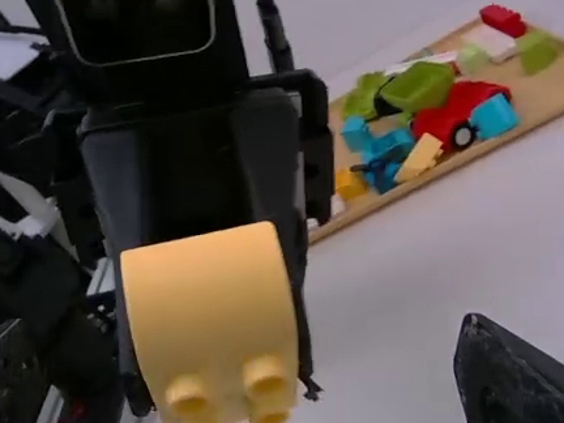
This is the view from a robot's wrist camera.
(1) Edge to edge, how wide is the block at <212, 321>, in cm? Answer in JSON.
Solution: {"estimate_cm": 3.3}
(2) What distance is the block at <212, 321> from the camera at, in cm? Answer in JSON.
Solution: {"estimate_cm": 10.1}
